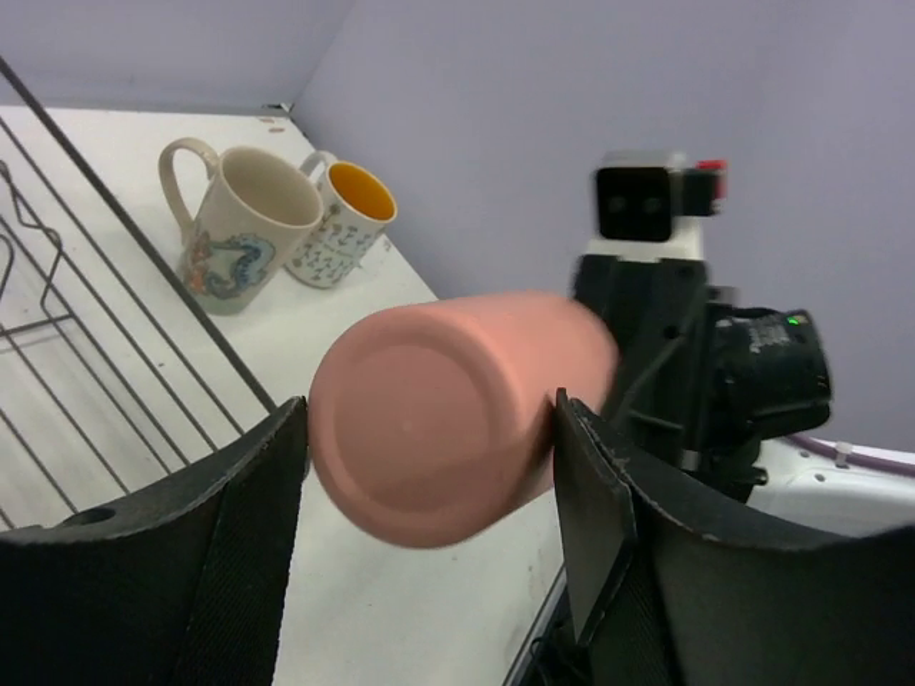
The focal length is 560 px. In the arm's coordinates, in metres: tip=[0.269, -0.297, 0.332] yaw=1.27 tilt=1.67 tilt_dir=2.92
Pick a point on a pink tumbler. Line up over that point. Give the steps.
Pink tumbler: at (431, 403)
Going straight down, the gripper lands at: (435, 439)
Gap right in the picture ≈ -0.012 m
Gap up in the picture ≈ -0.006 m (as if seen from straight overhead; perspective puts the point's pixel above the landing spot)
Picture right, in the arm's axes = (cos(yaw), sin(yaw)) = (cos(1.27), sin(1.27)) = (0.296, 0.955)
Picture up, in the arm's axes = (-sin(yaw), cos(yaw)) = (-0.955, 0.296)
Move = gap right × picture right + gap up × picture up = -0.012 × (0.296, 0.955) + (-0.006) × (-0.955, 0.296) = (0.002, -0.013) m
Target = tip + move = (0.269, -0.297) + (0.002, -0.013) = (0.271, -0.310) m
Length of the move = √(0.002² + (-0.013)²) = 0.013 m
Lined up already (within 0.02 m)? 0.013 < 0.02, so yes
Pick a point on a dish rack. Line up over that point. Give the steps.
Dish rack: at (125, 386)
Going straight down, the gripper lands at: (435, 439)
Gap right in the picture ≈ -0.089 m
Gap up in the picture ≈ 0.211 m
Picture right, in the arm's axes = (cos(yaw), sin(yaw)) = (cos(1.27), sin(1.27)) = (0.296, 0.955)
Picture up, in the arm's axes = (-sin(yaw), cos(yaw)) = (-0.955, 0.296)
Move = gap right × picture right + gap up × picture up = -0.089 × (0.296, 0.955) + 0.211 × (-0.955, 0.296) = (-0.228, -0.023) m
Target = tip + move = (0.269, -0.297) + (-0.228, -0.023) = (0.041, -0.320) m
Length of the move = √((-0.228)² + (-0.023)²) = 0.229 m
Lined up already (within 0.02 m)? 0.229 ≥ 0.02, so no
